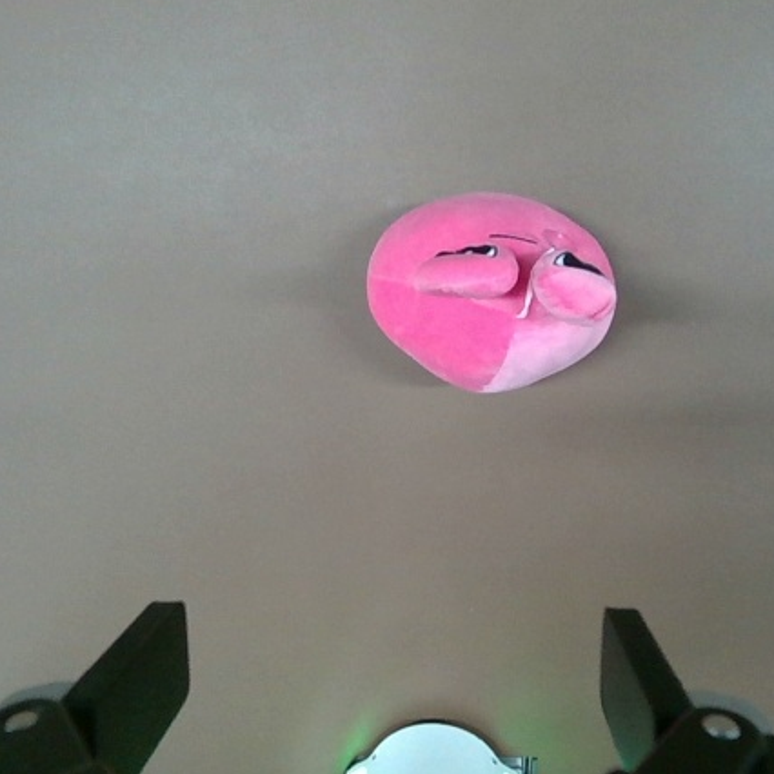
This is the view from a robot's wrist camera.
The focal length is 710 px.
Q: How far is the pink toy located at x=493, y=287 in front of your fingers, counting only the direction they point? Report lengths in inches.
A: 10.3
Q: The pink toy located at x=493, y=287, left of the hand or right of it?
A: right
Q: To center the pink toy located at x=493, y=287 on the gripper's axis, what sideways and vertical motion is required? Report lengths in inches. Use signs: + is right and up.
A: 1.6, 3.8
